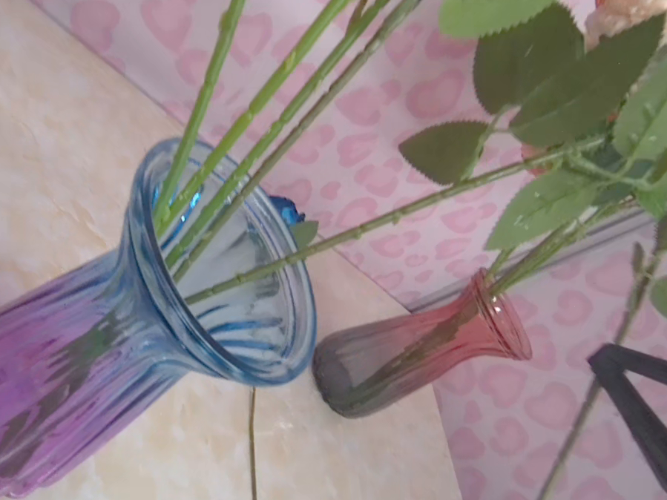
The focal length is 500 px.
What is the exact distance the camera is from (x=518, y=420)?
94.0cm

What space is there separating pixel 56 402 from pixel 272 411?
0.355 meters

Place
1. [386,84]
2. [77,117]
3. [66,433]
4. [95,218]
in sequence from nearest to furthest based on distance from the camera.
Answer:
[66,433] → [95,218] → [77,117] → [386,84]

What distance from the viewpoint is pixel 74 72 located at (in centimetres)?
49.8

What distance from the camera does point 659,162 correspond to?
286 millimetres

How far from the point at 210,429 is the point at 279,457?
10.2 cm

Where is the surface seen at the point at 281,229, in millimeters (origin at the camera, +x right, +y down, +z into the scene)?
(-26, -8, 235)

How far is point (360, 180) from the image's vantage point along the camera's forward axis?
32.60 inches

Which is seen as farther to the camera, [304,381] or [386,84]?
[386,84]

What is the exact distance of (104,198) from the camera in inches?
17.83

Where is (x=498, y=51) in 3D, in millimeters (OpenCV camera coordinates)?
(74, -90, 286)

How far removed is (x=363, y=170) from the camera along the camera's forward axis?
816mm

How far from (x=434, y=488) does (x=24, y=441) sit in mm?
699

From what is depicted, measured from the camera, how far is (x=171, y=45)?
0.599m

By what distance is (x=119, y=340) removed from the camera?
7.24 inches

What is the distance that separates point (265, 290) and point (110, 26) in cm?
48.7

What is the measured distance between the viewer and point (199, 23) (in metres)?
0.590

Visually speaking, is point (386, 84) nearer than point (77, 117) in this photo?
No

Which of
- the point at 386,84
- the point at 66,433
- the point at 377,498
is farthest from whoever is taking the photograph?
the point at 386,84

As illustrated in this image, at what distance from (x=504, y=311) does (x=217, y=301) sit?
17.62 inches

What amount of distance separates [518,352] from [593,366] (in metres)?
0.228

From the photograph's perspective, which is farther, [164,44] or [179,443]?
[164,44]

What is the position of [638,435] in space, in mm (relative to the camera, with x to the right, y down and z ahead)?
(159, 98, 333)
